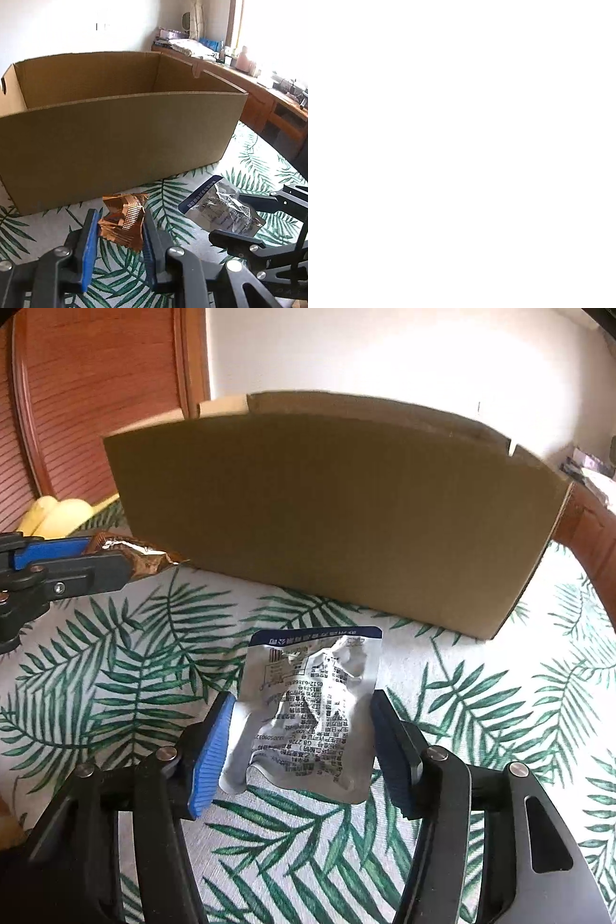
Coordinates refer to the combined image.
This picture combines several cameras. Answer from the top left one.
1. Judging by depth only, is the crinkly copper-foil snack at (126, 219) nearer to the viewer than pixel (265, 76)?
yes
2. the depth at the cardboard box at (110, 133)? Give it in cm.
around 15.8 cm
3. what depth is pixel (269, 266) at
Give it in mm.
around 106 mm
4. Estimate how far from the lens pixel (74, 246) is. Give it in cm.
around 7.6 cm
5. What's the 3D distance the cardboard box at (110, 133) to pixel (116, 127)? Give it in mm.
around 8 mm
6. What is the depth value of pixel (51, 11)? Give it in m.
around 1.234 m
